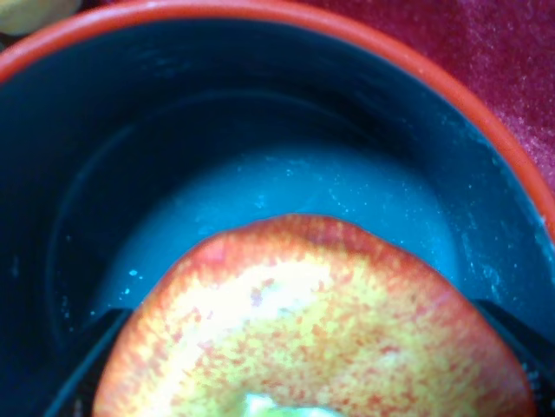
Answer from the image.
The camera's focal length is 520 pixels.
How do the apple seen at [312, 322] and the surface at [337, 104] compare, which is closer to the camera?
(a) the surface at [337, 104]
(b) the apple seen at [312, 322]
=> (b)
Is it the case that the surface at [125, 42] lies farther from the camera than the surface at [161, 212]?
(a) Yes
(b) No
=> (b)
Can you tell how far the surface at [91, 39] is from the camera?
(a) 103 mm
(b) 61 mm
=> (a)
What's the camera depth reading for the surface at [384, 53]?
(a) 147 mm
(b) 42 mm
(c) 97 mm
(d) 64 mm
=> (c)
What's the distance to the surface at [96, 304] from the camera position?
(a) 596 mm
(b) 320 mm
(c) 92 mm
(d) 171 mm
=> (d)
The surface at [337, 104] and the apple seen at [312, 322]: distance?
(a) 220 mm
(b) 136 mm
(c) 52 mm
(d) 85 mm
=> (d)
